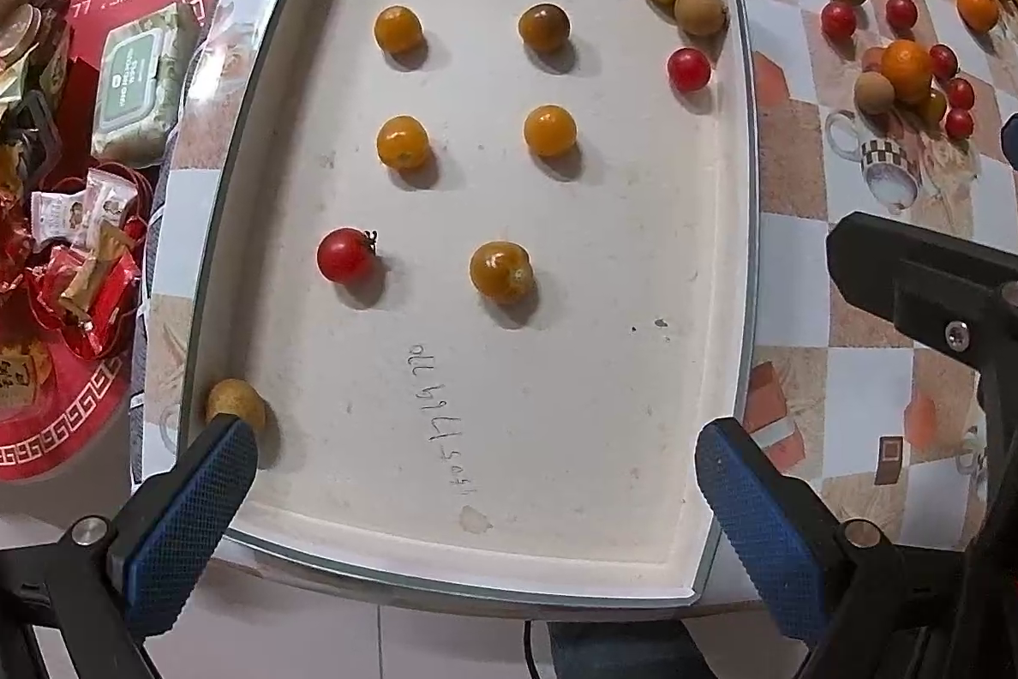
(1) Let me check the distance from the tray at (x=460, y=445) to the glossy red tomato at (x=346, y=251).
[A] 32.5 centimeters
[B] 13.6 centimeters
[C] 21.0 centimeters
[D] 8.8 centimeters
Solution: [D] 8.8 centimeters
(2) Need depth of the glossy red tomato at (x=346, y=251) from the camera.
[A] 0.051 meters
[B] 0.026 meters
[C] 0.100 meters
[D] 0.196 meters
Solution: [D] 0.196 meters
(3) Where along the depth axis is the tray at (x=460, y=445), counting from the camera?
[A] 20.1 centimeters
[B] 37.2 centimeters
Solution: [A] 20.1 centimeters
